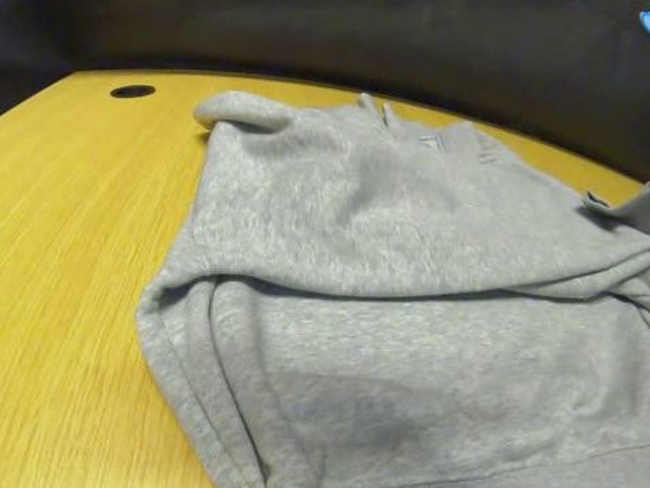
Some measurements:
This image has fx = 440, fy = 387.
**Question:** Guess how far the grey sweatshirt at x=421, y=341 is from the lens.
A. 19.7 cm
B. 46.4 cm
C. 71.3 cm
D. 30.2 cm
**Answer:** A

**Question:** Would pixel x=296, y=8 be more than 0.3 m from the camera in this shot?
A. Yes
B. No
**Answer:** A

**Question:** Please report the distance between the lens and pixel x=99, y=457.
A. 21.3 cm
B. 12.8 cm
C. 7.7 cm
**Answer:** B

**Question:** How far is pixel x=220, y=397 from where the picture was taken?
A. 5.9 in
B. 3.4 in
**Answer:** A

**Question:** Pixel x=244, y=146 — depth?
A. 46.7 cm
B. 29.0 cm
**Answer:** B

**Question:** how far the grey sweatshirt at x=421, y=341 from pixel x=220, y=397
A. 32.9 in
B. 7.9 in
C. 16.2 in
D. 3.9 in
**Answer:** D

